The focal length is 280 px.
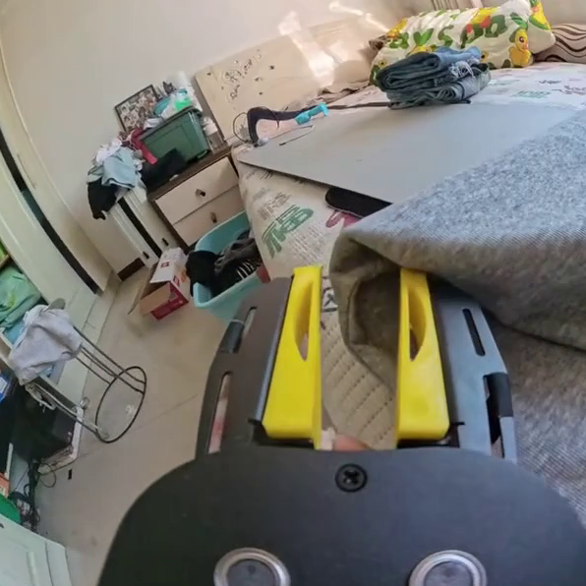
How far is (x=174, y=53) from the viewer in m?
1.671

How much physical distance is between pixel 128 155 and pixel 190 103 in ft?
1.876

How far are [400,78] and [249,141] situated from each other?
1.106 m

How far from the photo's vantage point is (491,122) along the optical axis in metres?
0.361

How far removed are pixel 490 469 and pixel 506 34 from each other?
1777 millimetres

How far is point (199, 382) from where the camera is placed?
112.7 centimetres

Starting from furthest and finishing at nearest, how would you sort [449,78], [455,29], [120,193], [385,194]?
[120,193], [455,29], [449,78], [385,194]

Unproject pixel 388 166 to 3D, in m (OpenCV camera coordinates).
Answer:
(0.153, -0.209, 0.403)

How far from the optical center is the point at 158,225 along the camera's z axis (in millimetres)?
1881

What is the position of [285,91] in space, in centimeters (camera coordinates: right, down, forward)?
(-14.3, -165.5, 193.1)

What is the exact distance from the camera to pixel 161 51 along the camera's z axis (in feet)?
5.371

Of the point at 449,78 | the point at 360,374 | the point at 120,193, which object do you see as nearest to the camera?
the point at 360,374

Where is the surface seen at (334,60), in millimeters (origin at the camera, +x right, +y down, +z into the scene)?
(259, -2037, 1863)

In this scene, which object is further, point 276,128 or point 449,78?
point 276,128

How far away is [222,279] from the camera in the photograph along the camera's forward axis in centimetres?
104.3

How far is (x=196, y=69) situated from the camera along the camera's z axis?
5.820 ft

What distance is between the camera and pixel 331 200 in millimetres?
436

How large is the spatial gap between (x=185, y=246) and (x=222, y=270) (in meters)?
1.069

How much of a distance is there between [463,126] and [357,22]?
255.9cm

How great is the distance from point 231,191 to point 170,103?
82.4 centimetres

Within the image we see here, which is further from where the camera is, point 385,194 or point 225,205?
point 225,205

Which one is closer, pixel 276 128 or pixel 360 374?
pixel 360 374

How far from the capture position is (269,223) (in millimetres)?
533
